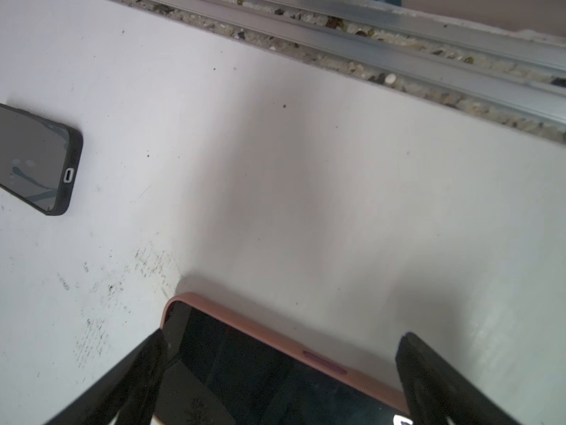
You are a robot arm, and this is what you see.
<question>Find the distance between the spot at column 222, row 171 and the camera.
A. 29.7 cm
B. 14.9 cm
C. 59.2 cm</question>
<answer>B</answer>
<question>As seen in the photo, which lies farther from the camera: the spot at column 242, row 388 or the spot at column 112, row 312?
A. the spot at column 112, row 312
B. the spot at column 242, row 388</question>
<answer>A</answer>
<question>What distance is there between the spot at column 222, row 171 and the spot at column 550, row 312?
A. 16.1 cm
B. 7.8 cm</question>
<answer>A</answer>
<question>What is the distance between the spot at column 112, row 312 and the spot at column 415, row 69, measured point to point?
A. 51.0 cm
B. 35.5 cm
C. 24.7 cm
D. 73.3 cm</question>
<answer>C</answer>
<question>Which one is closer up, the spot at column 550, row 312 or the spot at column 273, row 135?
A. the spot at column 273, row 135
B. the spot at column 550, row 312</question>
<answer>B</answer>
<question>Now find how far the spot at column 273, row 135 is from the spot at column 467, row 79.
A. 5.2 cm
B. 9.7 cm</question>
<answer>B</answer>
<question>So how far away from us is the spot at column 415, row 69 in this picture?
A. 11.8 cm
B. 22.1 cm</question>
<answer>A</answer>
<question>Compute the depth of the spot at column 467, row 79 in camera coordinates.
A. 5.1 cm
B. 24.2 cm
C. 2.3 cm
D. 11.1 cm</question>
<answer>D</answer>
